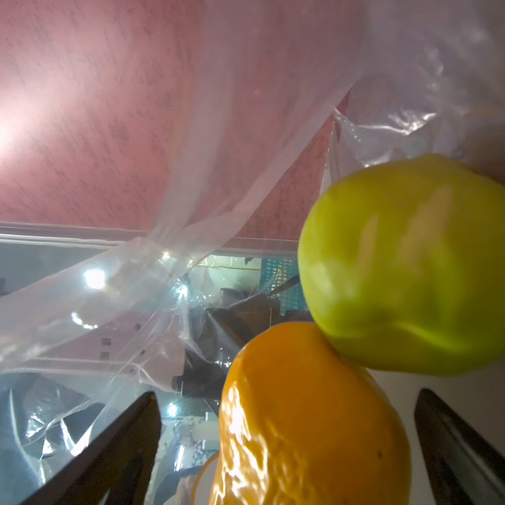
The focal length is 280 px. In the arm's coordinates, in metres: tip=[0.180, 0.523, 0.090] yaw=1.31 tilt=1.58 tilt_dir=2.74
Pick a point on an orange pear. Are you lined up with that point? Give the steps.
Orange pear: at (305, 415)
Spot straight below the gripper: (498, 428)
Error right in the image ≈ 0.012 m (measured in the arm's xy plane; from this camera angle, the point appears left of the landing spot)
Error up in the image ≈ -0.012 m (measured in the arm's xy plane; from this camera angle, the point appears above the landing spot)
Image right, in the arm's axes = (cos(yaw), sin(yaw)) = (cos(1.31), sin(1.31)) = (0.258, 0.966)
Image up, in the arm's axes = (-sin(yaw), cos(yaw)) = (-0.966, 0.258)
Move = error right × image right + error up × image up = 0.012 × (0.258, 0.966) + (-0.012) × (-0.966, 0.258) = (0.015, 0.008) m
Goal = tip + move = (0.180, 0.523) + (0.015, 0.008) = (0.195, 0.531) m
Length of the move = √(0.015² + 0.008²) = 0.017 m
Lined up (within 0.02 m)? 0.017 < 0.02, so yes
